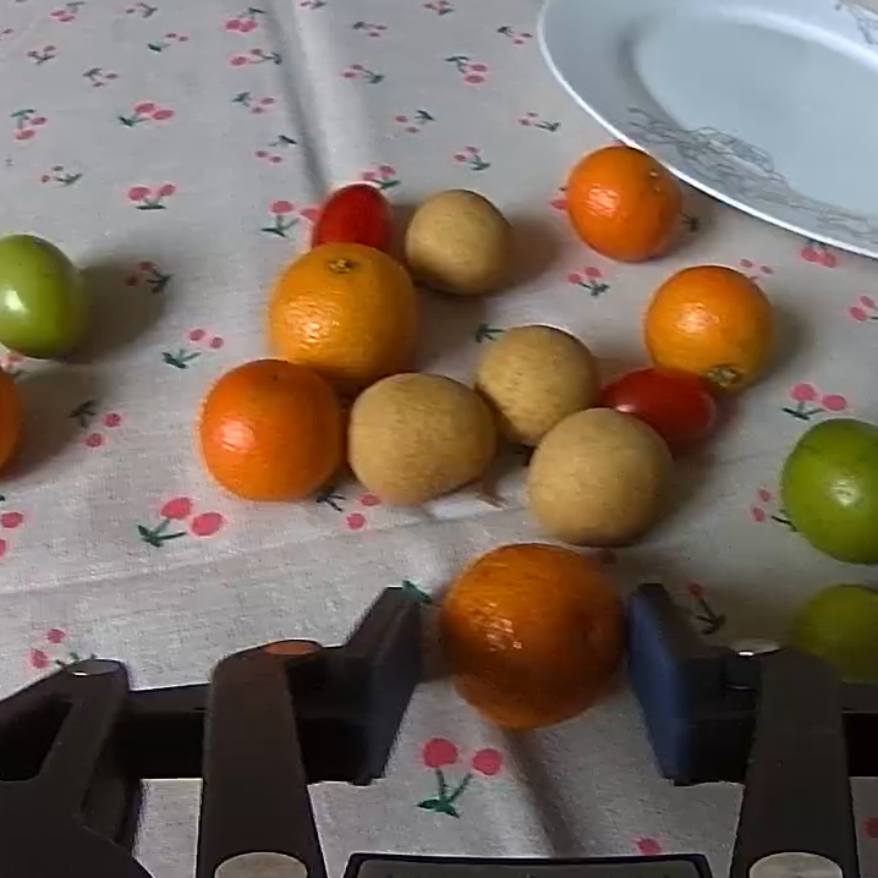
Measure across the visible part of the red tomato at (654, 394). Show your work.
Actual size ≈ 2.3 cm
Opposite edges: (624, 374), (710, 432)
Apparent size = √((710 − 624)² + (432 − 374)²) = 104 px
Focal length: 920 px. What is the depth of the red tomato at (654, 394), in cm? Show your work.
Distance from the camera = focal length × actual size / apparent size = 920 × 2.3 / 104 = 20.3 cm
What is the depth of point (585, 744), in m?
0.16
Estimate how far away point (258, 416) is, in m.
0.17
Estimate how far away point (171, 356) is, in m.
0.20
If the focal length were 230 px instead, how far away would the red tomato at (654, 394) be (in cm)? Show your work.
Distance from the camera = focal length × actual size / apparent size = 230 × 2.3 / 104 = 5.1 cm
